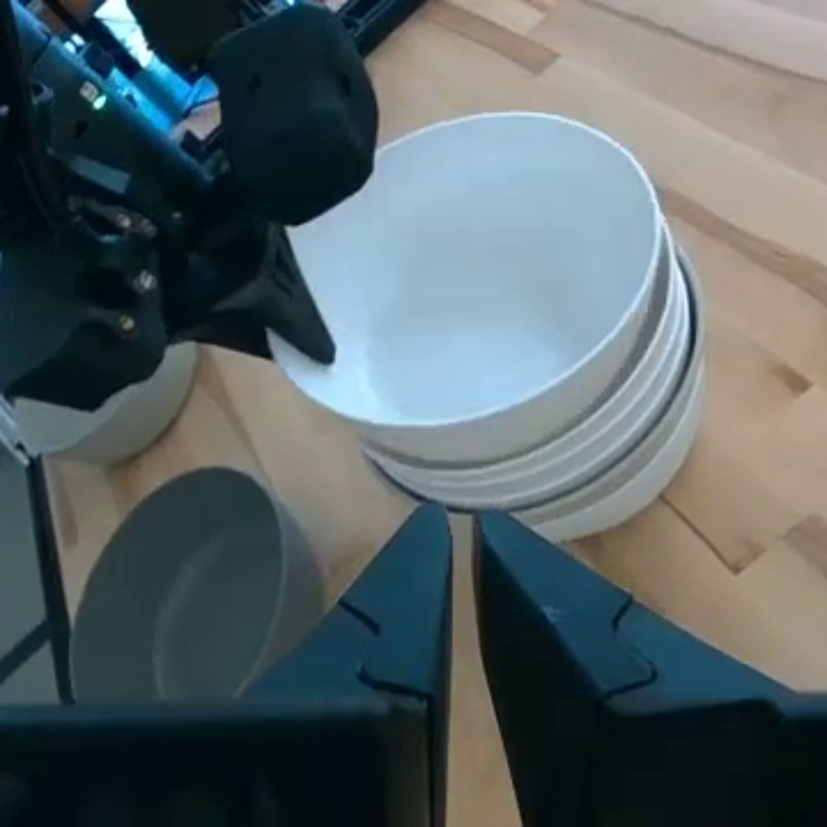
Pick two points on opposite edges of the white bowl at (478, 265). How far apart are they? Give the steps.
True size ~ 15.3 cm
Edges: (337, 412), (625, 153)
Size in pixels = sqrt((625 - 337)**2 + (412 - 153)**2) = 387 px
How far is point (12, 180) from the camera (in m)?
0.22
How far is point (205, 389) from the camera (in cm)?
58.1
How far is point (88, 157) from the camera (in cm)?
23.7
